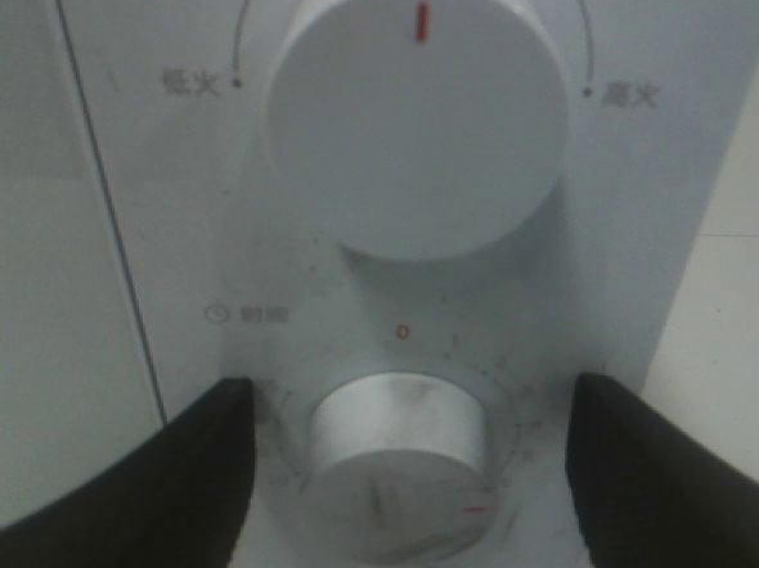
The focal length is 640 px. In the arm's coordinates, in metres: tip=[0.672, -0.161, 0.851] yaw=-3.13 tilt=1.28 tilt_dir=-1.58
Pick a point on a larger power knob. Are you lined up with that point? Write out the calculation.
Larger power knob: at (418, 115)
Going straight down, the gripper lands at: (412, 421)
Error right in the image ~ -0.004 m
Error up in the image ~ -0.004 m
Image right, in the arm's axes = (cos(yaw), sin(yaw)) = (cos(-3.13), sin(-3.13)) = (-1.000, -0.012)
Image up, in the arm's axes = (-sin(yaw), cos(yaw)) = (0.012, -1.000)
Move = error right * image right + error up * image up = -0.004 * (-1.000, -0.012) + (-0.004) * (0.012, -1.000) = (0.004, 0.004) m
Goal = tip + move = (0.672, -0.161) + (0.004, 0.004) = (0.676, -0.157) m
Length of the move = sqrt(0.004**2 + 0.004**2) = 0.006 m
Lined up (within 0.02 m)? 0.006 < 0.02, so yes
